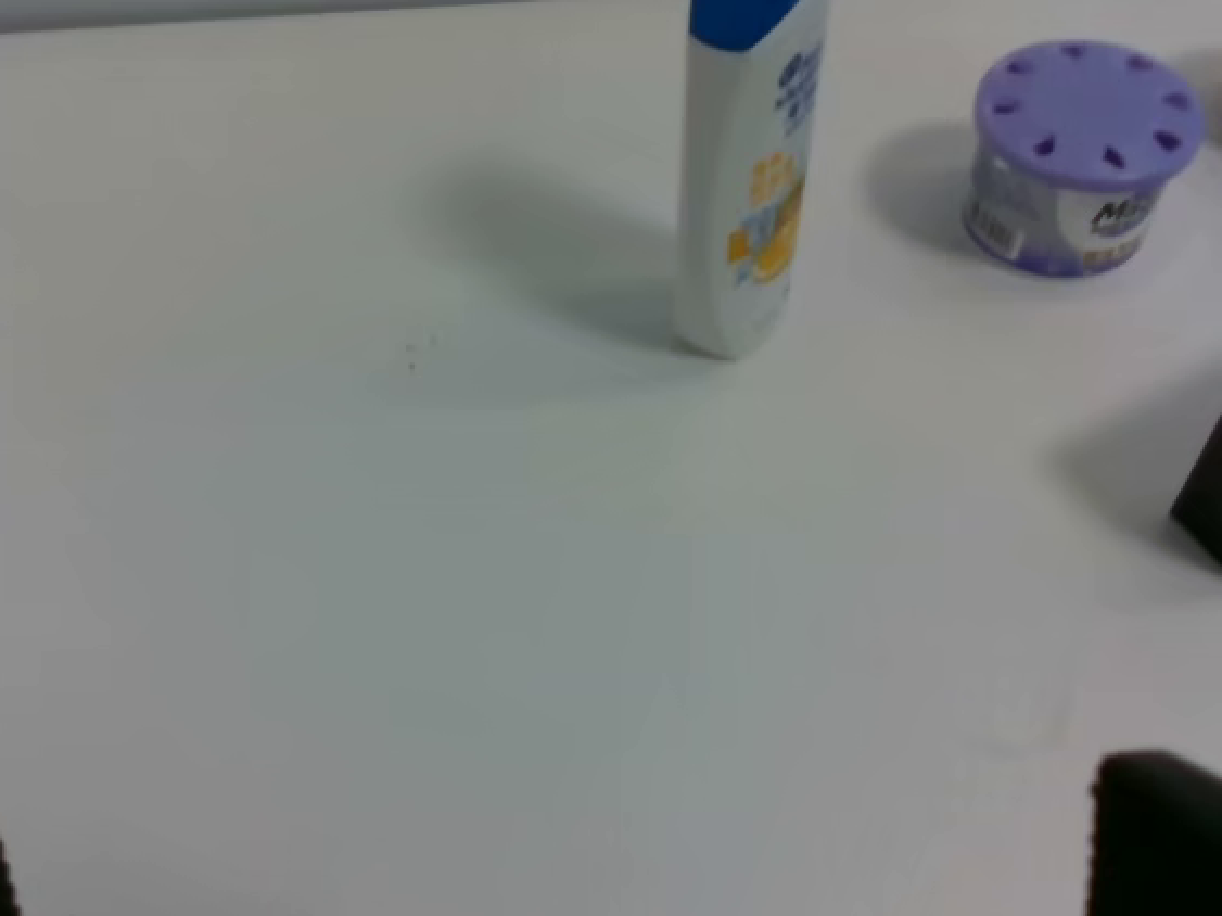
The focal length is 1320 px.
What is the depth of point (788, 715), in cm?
37.7
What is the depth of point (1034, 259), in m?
0.475
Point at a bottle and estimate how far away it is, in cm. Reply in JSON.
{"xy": [749, 179], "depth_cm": 39.8}
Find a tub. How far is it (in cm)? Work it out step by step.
Location: (1086, 157)
Edge pixels: (1073, 276), (1096, 43)
Size in pixels = √((1096 − 1073)² + (276 − 43)²) = 234 px
Physical size ≈ 8.2 cm
Distance from the camera = focal length × physical size ÷ size in pixels = 1320 × 8.2 ÷ 234 = 46.3 cm
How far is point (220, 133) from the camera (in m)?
0.552
